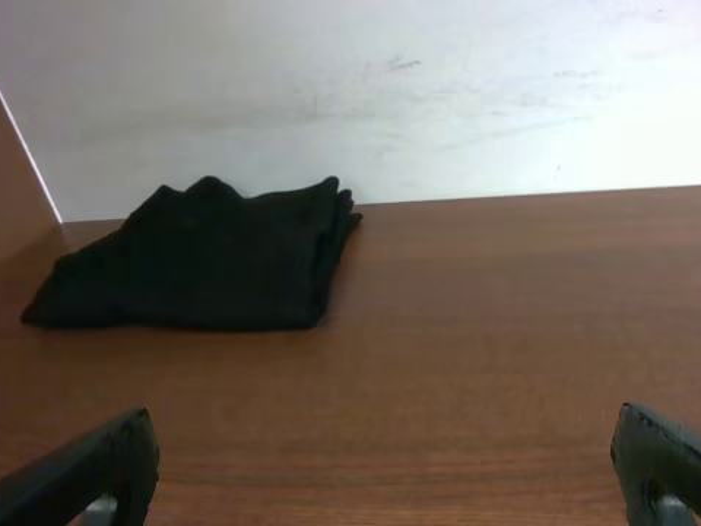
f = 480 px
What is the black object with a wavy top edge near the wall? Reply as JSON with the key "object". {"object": "folded cloth"}
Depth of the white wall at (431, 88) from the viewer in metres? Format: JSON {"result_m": 0.543}
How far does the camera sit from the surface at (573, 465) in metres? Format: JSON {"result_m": 0.265}
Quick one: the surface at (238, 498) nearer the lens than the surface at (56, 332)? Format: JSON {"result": true}
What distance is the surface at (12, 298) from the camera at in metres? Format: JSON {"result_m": 0.551}
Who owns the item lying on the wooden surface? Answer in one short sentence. I can't tell who owns it from a photo.
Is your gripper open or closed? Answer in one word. Open
